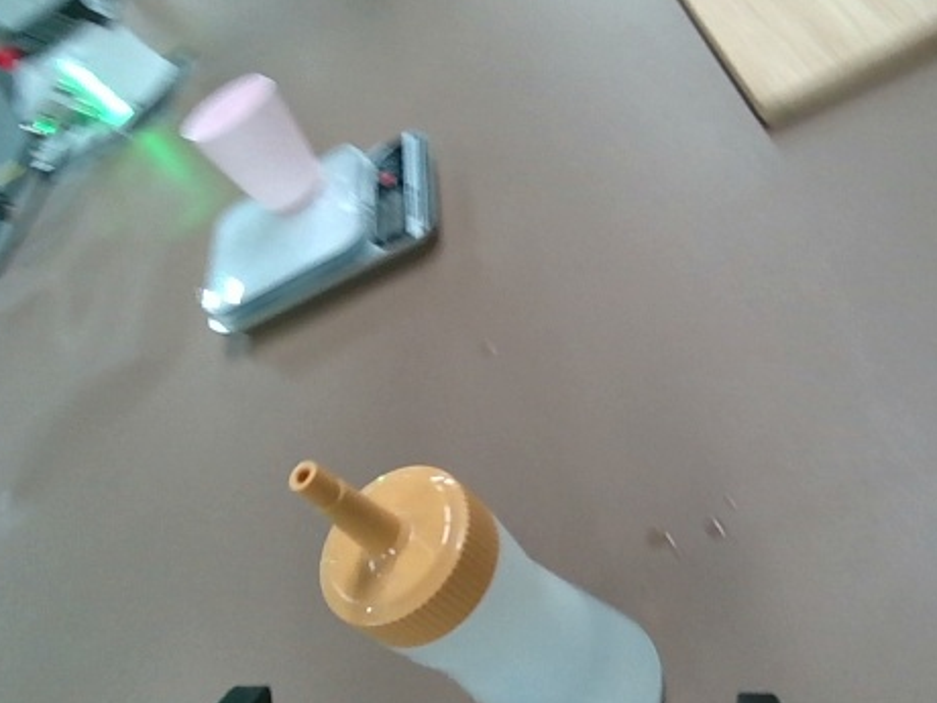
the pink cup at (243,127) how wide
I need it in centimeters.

Something like 6.7 centimeters.

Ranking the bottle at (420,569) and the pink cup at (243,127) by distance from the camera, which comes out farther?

The more distant is the pink cup.

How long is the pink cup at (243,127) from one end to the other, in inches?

I'd put the pink cup at (243,127) at 4.3 inches.

